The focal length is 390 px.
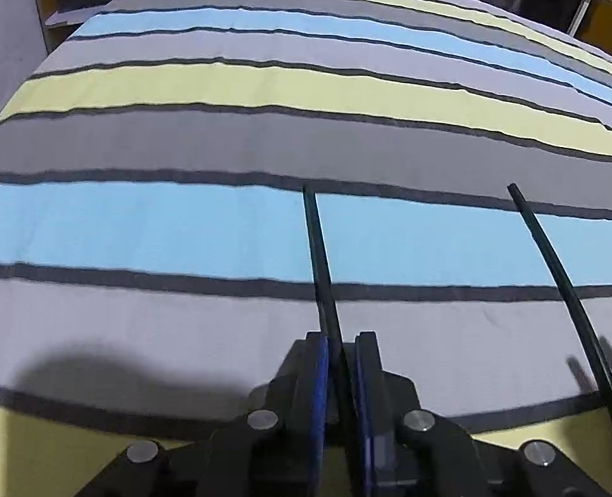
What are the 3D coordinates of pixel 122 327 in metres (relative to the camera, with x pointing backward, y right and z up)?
(-0.125, -0.065, -0.028)

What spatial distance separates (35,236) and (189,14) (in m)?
0.23

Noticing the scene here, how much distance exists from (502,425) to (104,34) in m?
0.35

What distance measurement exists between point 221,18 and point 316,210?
0.21 metres

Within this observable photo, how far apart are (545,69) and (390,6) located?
161 millimetres

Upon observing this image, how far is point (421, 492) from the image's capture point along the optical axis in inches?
2.55

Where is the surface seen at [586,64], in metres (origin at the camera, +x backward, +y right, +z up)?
(-0.335, 0.327, 0.221)

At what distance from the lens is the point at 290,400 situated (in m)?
0.09

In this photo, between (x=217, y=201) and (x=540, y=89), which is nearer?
(x=217, y=201)

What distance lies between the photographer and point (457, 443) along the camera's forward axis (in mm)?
69

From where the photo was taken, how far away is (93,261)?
0.14 metres

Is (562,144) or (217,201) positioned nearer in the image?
(217,201)

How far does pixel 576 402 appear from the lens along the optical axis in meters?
0.12

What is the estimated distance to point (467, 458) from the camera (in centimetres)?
6.4

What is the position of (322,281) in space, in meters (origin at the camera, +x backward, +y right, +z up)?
(-0.143, 0.006, -0.012)

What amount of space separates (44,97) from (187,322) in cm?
18.9

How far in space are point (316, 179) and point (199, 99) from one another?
87mm

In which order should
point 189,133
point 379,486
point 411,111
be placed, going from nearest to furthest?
point 379,486
point 189,133
point 411,111

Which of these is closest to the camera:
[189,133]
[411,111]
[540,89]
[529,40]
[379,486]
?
[379,486]

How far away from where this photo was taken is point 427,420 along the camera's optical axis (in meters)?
0.08

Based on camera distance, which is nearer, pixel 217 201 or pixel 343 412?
pixel 343 412

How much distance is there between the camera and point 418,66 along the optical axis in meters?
0.25

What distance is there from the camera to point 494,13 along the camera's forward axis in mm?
365
